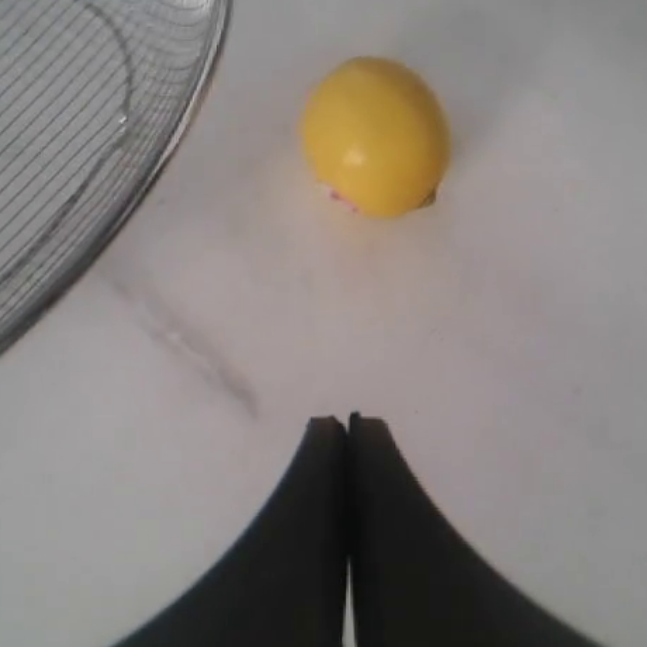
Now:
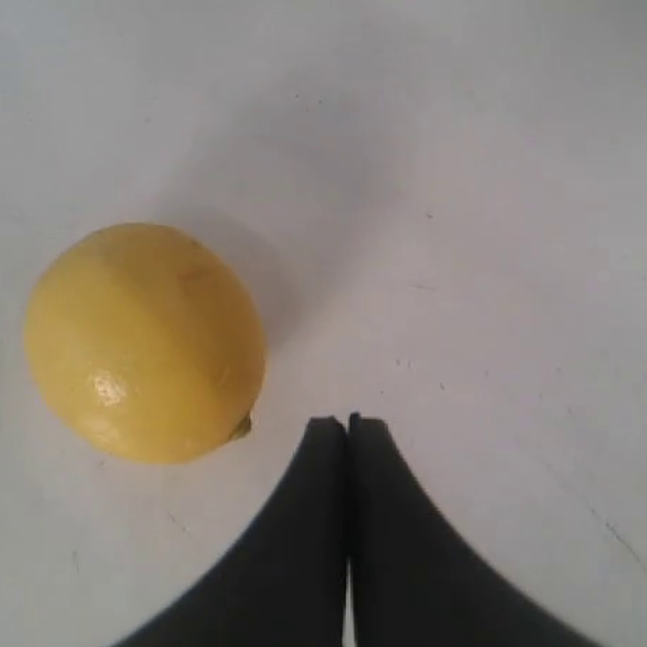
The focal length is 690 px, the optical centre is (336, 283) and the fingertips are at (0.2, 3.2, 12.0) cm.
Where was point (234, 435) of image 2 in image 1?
[424, 203]
